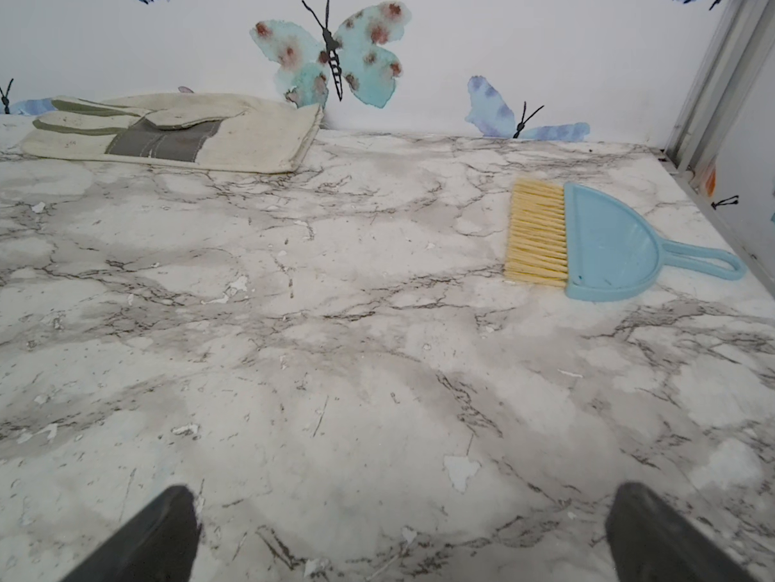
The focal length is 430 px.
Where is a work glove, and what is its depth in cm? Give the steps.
Location: (174, 134)
Opposite edges: (36, 118), (312, 138)
Span in the image = sqrt((312 - 36)^2 + (138 - 118)^2) = 277 px
Actual span: about 26.1 cm
Depth = focal length * actual span / span in the image = 430 * 26.1 / 277 = 40.5 cm
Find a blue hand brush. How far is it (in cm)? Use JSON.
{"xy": [600, 247], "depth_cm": 30.7}
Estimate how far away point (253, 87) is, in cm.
44.9
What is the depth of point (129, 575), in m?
0.076
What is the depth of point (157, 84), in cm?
45.2
